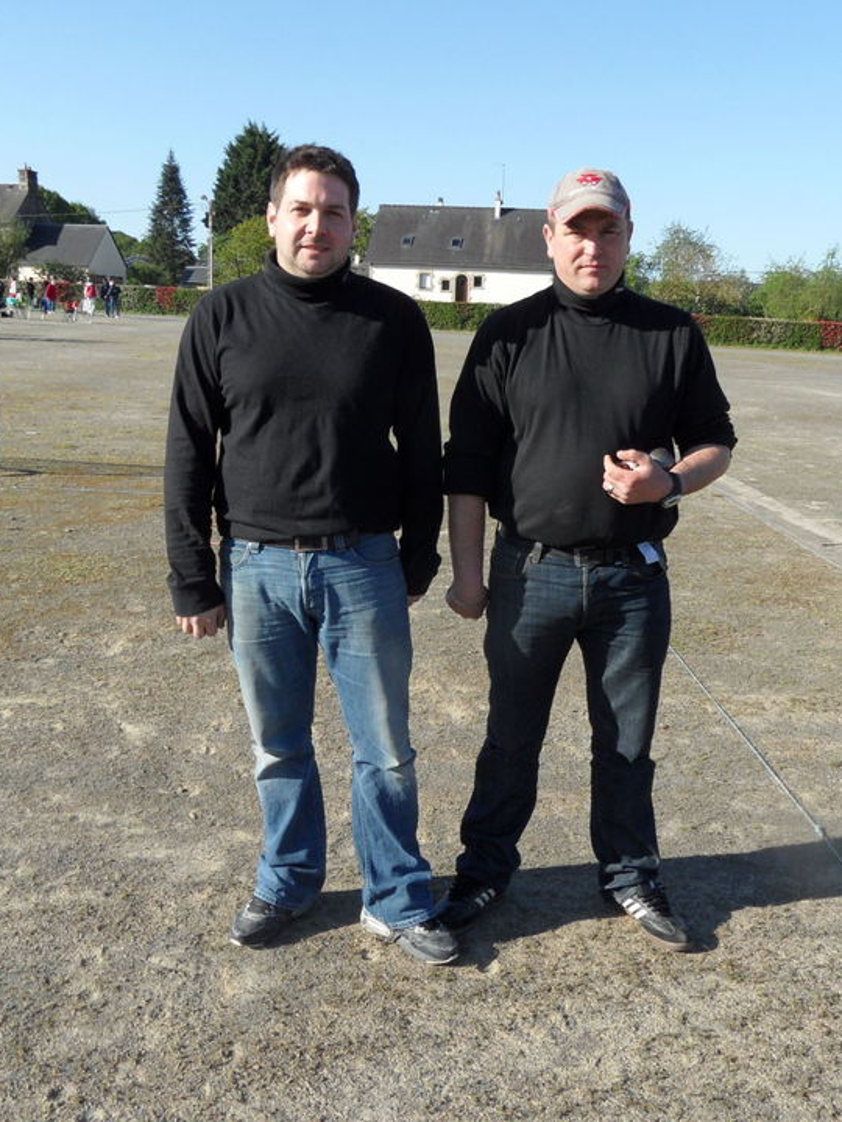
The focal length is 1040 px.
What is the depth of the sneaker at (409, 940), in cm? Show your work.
Edge pixels: (361, 925), (459, 949)
Physical size across the view ≈ 24.3 cm
Size in the image = sqrt((459 - 361)^2 + (949 - 925)^2) = 101 px
Depth = focal length * physical size / size in the image = 1040 * 24.3 / 101 = 250.2 cm
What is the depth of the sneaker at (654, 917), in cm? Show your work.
Edge pixels: (620, 889), (689, 950)
Physical size across the view ≈ 22.9 cm
Size in the image = sqrt((689 - 620)^2 + (950 - 889)^2) = 92 px
Depth = focal length * physical size / size in the image = 1040 * 22.9 / 92 = 258.9 cm
